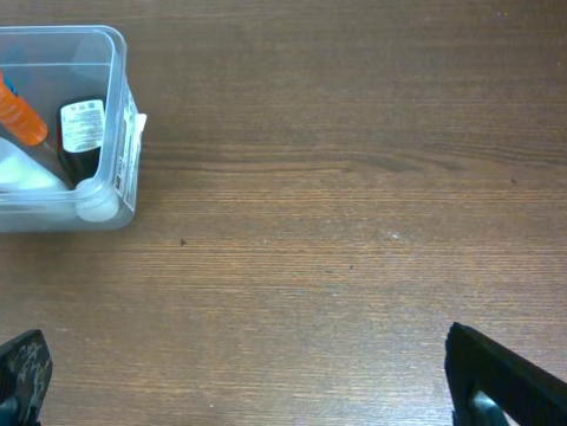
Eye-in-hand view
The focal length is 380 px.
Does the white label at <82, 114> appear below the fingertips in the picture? No.
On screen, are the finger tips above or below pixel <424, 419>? The finger tips appear above pixel <424, 419> in the photo.
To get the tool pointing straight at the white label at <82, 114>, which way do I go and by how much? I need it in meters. Shift it 0.124 meters left and 0.014 meters up.
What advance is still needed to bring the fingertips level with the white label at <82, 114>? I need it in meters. I'd say 0.244 meters.
